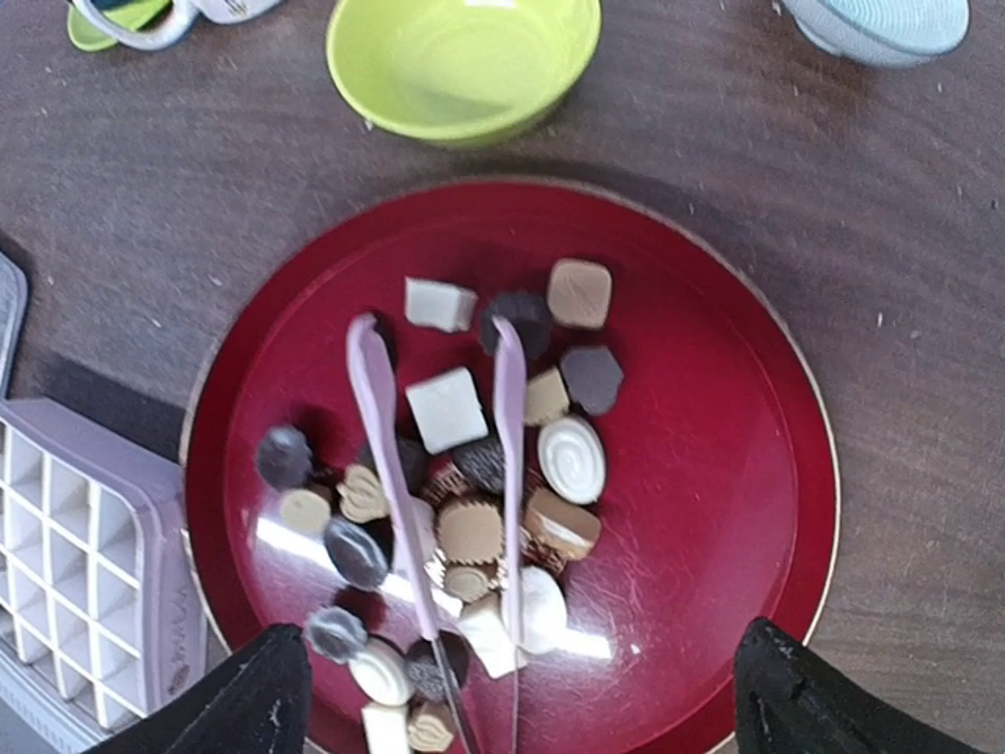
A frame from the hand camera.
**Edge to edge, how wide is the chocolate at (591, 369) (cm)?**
2.3

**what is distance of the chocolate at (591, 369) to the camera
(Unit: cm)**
20.8

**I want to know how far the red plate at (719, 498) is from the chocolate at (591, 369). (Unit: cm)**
8.4

